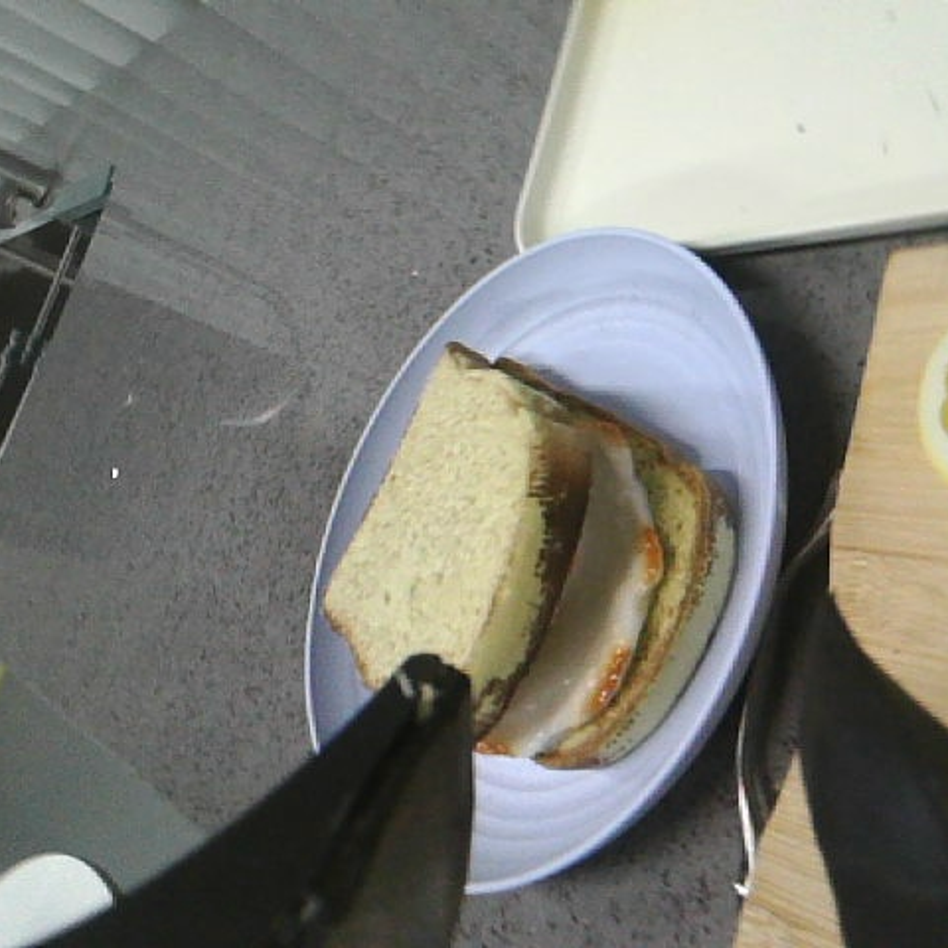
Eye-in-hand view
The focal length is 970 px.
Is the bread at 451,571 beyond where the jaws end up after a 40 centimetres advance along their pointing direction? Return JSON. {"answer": false}
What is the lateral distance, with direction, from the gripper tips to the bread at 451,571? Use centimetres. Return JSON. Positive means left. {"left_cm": 5.1}
